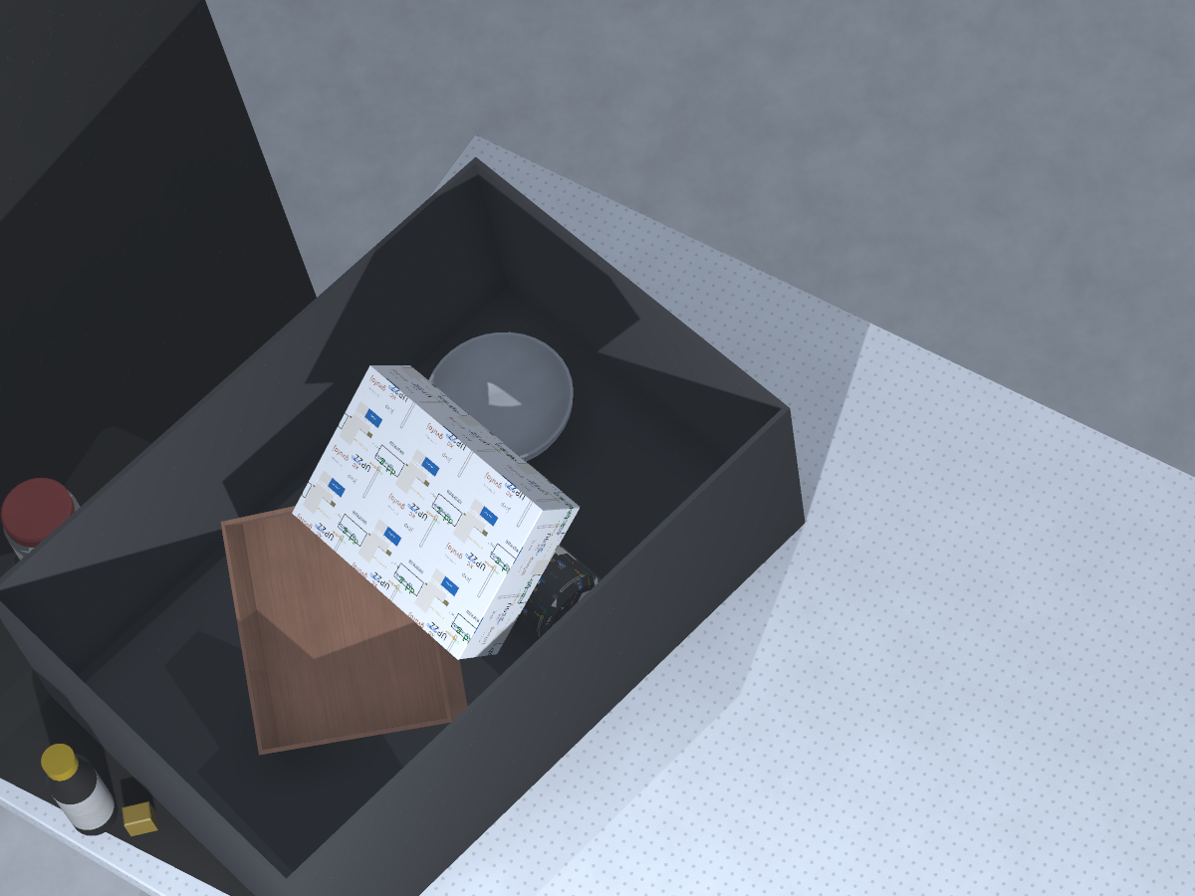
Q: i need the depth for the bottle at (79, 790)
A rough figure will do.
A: Around 2.8 m.
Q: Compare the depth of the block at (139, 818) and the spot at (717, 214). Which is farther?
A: Farther: the spot at (717, 214)
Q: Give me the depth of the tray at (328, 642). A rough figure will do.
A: The depth is 2.9 m.
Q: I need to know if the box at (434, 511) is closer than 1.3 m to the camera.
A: no
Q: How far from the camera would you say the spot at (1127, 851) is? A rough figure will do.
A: I'd estimate 2.8 m.
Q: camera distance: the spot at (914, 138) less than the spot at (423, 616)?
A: no
